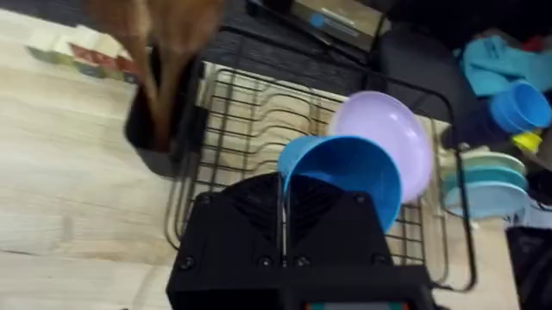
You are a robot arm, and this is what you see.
The camera is separated from the dark utensil holder at (155, 128) by 347 millimeters.
A string stretched from the dark utensil holder at (155, 128) to the lilac plate at (401, 138) would measure 381 millimeters.
In terms of distance to the camera, between the lilac plate at (401, 138) and the point at (126, 216) the larger belongs to the lilac plate at (401, 138).
Along the camera's viewing axis, the point at (162, 20) is 284 millimeters out.
Measured from the camera, the closer of the point at (187, 32) and the point at (235, 167) is the point at (187, 32).
The range from the camera to the point at (464, 69) is 1152 millimeters.
